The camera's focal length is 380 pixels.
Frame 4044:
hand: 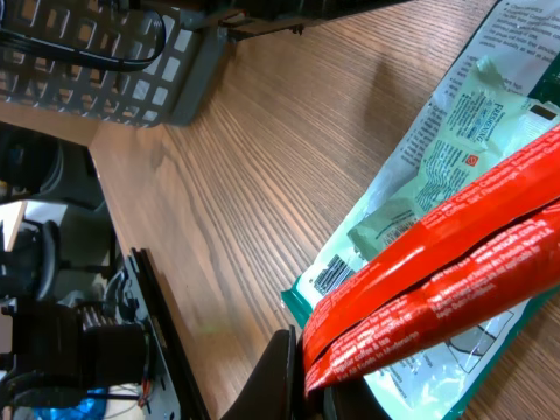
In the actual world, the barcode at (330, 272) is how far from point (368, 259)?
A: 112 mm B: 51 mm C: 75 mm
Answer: B
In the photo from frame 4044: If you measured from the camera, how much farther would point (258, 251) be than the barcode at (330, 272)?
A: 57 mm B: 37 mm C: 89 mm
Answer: C
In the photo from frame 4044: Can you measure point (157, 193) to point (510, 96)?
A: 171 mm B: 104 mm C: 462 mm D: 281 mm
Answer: C
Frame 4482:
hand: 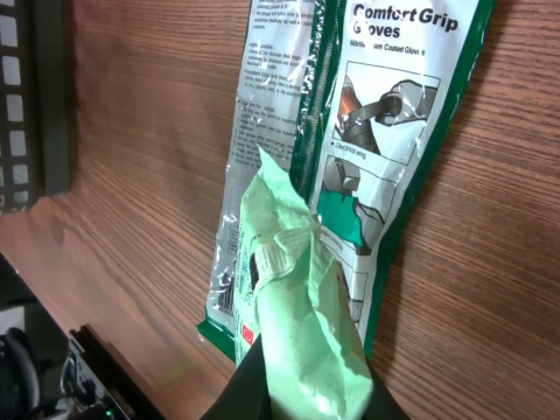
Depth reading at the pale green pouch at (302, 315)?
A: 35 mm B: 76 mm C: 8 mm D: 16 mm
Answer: B
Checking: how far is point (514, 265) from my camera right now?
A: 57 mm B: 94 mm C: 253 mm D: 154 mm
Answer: D
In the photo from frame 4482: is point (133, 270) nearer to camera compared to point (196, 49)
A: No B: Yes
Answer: A
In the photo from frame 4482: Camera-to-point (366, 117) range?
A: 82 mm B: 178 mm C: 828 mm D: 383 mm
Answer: B
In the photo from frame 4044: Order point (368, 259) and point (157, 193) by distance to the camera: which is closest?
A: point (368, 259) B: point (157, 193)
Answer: A
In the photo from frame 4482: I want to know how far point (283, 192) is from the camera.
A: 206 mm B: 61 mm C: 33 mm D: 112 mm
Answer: D
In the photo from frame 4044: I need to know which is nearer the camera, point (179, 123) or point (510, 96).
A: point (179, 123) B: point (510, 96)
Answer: B
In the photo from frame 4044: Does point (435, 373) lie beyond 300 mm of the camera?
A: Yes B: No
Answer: B
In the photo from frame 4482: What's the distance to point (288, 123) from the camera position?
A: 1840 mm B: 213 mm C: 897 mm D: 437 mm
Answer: B
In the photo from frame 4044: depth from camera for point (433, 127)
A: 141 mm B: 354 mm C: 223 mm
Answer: C
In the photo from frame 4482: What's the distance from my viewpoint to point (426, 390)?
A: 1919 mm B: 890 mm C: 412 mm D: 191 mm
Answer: D
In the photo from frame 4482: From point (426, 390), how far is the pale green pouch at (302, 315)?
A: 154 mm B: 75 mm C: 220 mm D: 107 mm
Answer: A
